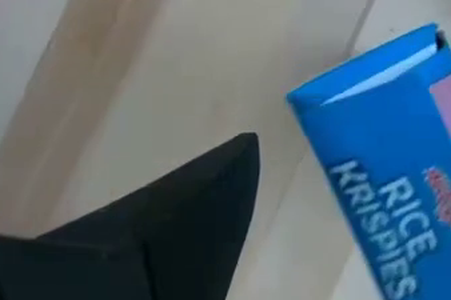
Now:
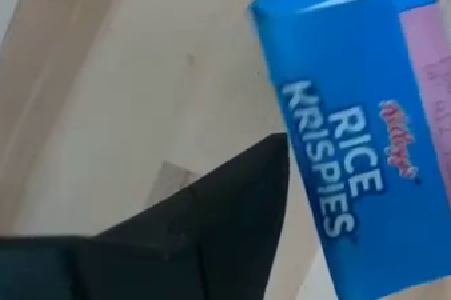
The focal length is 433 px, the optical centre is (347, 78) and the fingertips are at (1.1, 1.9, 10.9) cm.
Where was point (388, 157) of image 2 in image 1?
[438, 218]
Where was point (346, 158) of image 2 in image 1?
[400, 224]
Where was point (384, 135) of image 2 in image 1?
[432, 198]
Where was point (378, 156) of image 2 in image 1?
[429, 218]
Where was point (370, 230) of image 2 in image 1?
[432, 287]
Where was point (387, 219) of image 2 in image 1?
[446, 274]
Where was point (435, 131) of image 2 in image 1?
out of view
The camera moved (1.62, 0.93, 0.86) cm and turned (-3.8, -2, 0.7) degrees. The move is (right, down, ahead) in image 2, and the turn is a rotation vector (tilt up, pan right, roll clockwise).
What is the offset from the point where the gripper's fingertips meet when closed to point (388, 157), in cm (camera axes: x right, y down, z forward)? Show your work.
Same point in image 1: (438, 218)
Lens distortion: small
With the camera's turn undone = (438, 218) rotated by (3.8, 2, -0.7) degrees = (454, 187)
Disparity in x = 454 - 388 = 66 px
Pixels from centre = 454 - 347 = 107 px
Depth = (focal length * move right - pixels from centre * move ahead) / disparity = (433 * 1.62 - 107 * 0.86) / 66 = (701.46 - 92.02) / 66 = 609.44 / 66 = 9.2 cm
Right of the camera = (x - centre x) * depth / focal length = (388 - 347) * 9.2 / 433 = 0.9 cm
Down from the camera = (y - centre y) * depth / focal length = (157 - 78) * 9.2 / 433 = 1.7 cm
Offset = (right, down, depth) - fingertips = (0.9, 1.7, 9.2) - (1.1, 1.9, 10.9) = (-0.2, -0.2, -1.7) cm
Is that point where the fingertips would close? yes
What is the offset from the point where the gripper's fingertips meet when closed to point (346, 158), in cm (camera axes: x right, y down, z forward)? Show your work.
Same point in image 1: (400, 224)
Lens distortion: small
With the camera's turn undone = (400, 224) rotated by (3.8, 2, -0.7) degrees = (416, 193)
Disparity in x = 416 - 346 = 70 px
Pixels from centre = 416 - 347 = 69 px
Depth = (focal length * move right - pixels from centre * move ahead) / disparity = (433 * 1.62 - 69 * 0.86) / 70 = (701.46 - 59.34) / 70 = 642.12 / 70 = 9.2 cm
Right of the camera = (x - centre x) * depth / focal length = (346 - 347) * 9.2 / 433 = 0.0 cm
Down from the camera = (y - centre y) * depth / focal length = (158 - 78) * 9.2 / 433 = 1.7 cm
Offset = (right, down, depth) - fingertips = (0.0, 1.7, 9.2) - (1.1, 1.9, 10.9) = (-1.1, -0.2, -1.7) cm
Is that point where the fingertips would close? yes
